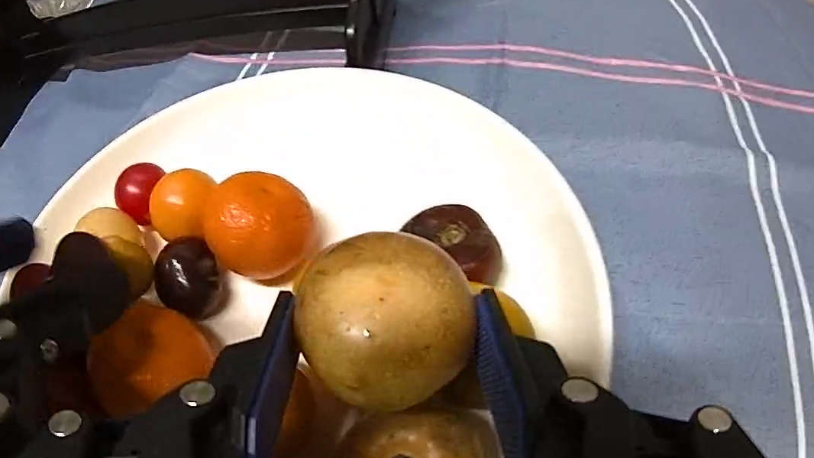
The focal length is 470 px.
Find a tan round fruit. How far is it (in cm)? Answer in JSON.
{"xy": [383, 332], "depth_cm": 9.9}
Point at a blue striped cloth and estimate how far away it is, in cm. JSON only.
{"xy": [739, 143], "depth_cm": 19.5}
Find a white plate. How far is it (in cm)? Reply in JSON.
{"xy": [365, 128], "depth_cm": 22.3}
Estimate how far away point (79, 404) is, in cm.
12.2
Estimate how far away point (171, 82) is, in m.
0.304
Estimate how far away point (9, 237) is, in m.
0.129
